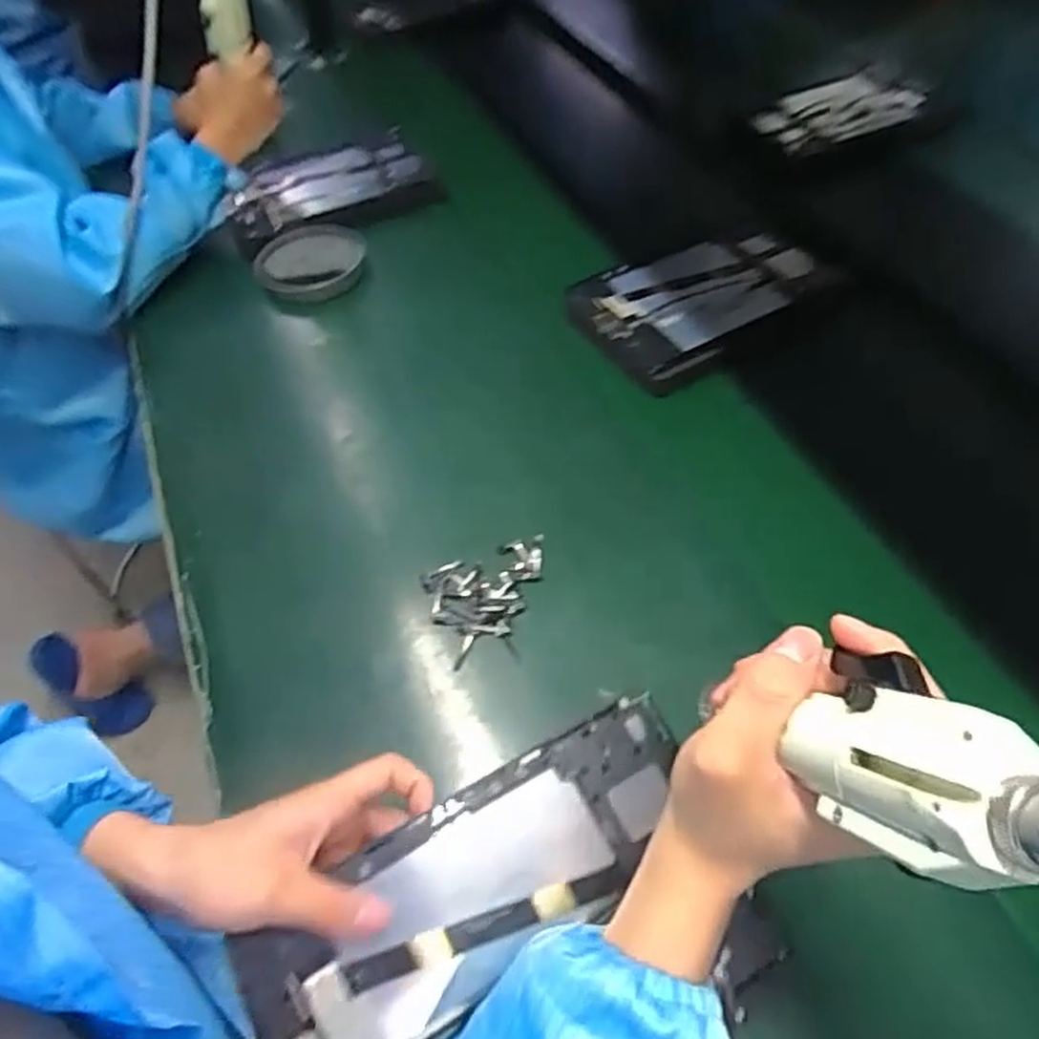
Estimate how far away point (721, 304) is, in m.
0.73
